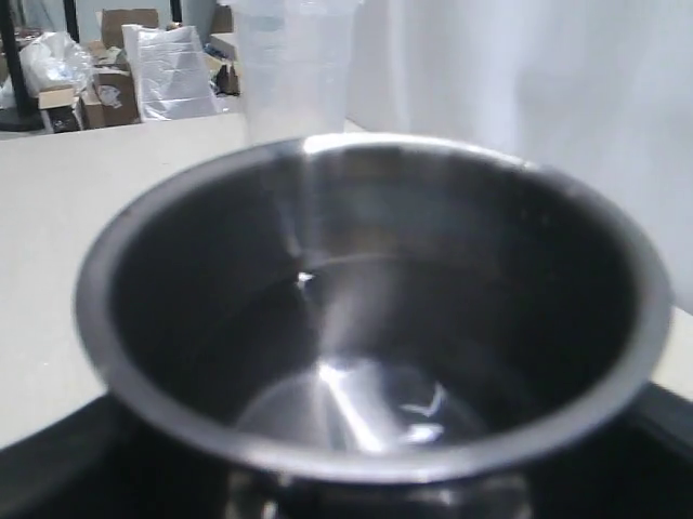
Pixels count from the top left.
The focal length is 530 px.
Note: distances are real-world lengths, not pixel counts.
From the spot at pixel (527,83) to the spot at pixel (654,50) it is 4.0 in.
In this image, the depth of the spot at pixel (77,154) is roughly 21.1 in.
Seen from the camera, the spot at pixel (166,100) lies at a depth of 109.6 in.
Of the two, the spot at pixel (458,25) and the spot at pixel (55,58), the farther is the spot at pixel (55,58).
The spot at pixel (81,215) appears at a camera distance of 16.9 in.
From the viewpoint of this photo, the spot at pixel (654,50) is 13.7 in away.
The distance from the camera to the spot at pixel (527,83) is 17.2 in.
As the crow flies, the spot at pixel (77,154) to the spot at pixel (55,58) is 107.9 in.
